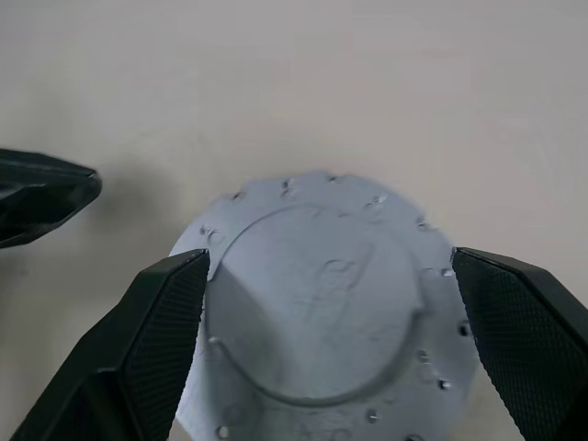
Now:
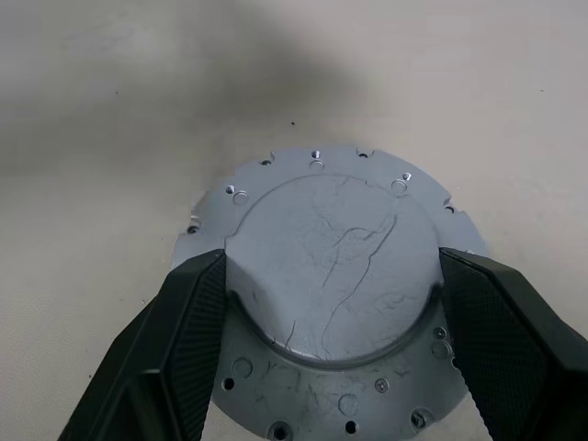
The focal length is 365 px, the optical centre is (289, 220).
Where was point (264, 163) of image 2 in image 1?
moved
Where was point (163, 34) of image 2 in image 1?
[187, 131]
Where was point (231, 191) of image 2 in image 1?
moved
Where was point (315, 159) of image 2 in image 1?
moved
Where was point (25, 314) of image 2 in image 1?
hidden
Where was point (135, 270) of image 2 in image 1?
hidden
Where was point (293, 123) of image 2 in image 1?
hidden
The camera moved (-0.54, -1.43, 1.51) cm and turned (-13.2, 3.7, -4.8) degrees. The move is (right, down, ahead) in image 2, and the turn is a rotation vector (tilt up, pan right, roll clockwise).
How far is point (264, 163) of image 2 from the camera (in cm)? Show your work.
In image 1: it moved, so can't triangulate
Estimated depth ≈ 11.5 cm
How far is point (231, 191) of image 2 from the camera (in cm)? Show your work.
In image 1: it moved, so can't triangulate
Estimated depth ≈ 11.0 cm
